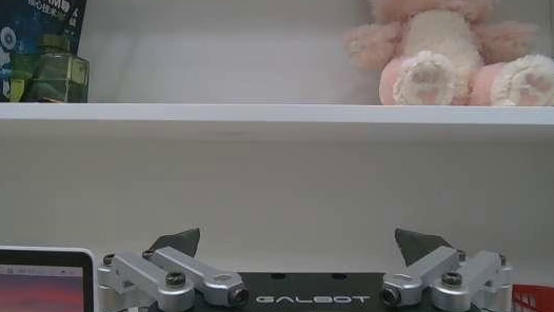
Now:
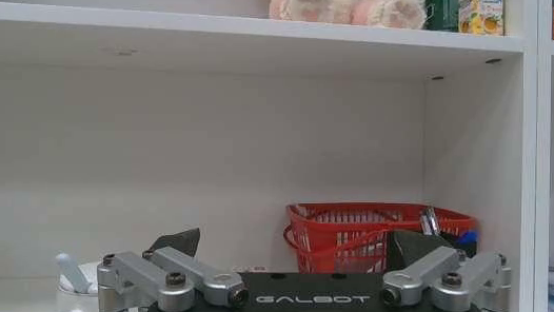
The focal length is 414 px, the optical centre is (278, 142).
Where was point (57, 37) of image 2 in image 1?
[174, 126]
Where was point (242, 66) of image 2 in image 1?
[349, 139]
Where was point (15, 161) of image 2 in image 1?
[133, 231]
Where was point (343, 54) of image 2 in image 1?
[463, 131]
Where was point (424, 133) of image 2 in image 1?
out of view
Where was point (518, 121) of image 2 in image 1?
out of view
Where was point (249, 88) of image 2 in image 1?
[354, 157]
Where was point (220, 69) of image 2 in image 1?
[326, 141]
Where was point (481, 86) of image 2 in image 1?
out of view
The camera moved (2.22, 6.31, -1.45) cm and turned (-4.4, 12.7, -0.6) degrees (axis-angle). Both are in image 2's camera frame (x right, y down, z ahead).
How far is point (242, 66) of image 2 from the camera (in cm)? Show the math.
Same point in image 1: (349, 139)
Lens distortion: small
With the camera's turn undone = (349, 139) rotated by (4.4, -12.7, 0.6) degrees = (257, 108)
Shift in y = 108 - 66 = 42 px
Pixels from centre = 108 - 142 = -34 px
Depth = (focal length * move down - pixels from centre * move ahead) / shift = (414 * 6.31 - (-34) * (-1.45)) / 42 = (2612.34 - 49.3) / 42 = 2563.04 / 42 = 61.0 cm
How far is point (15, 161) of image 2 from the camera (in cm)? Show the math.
Same point in image 1: (133, 231)
Lens distortion: small
With the camera's turn undone = (133, 231) rotated by (4.4, -12.7, 0.6) degrees = (21, 204)
Shift in y = 204 - 161 = 43 px
Pixels from centre = 204 - 142 = 62 px
Depth = (focal length * move down - pixels from centre * move ahead) / shift = (414 * 6.31 - 62 * (-1.45)) / 43 = (2612.34 - (-89.9)) / 43 = 2702.24 / 43 = 62.8 cm
